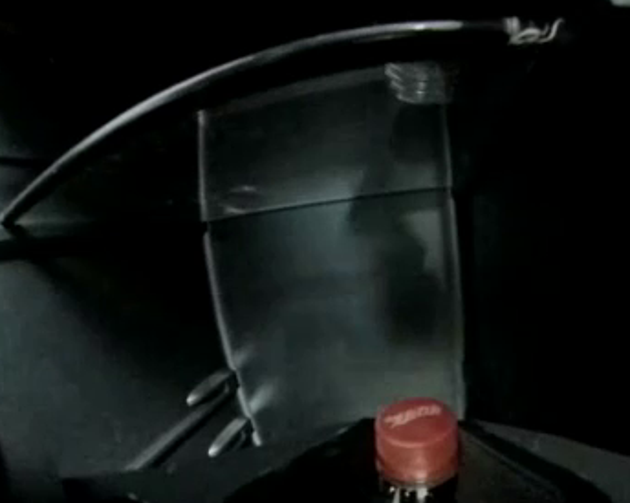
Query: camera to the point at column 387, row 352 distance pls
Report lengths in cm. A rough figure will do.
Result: 26cm
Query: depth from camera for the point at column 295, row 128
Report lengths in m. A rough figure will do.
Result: 0.29m
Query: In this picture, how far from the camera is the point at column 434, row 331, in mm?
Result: 247mm
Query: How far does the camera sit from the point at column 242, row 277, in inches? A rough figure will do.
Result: 12in
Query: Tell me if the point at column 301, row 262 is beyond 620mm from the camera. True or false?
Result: False
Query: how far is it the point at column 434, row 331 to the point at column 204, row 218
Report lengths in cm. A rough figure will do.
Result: 28cm
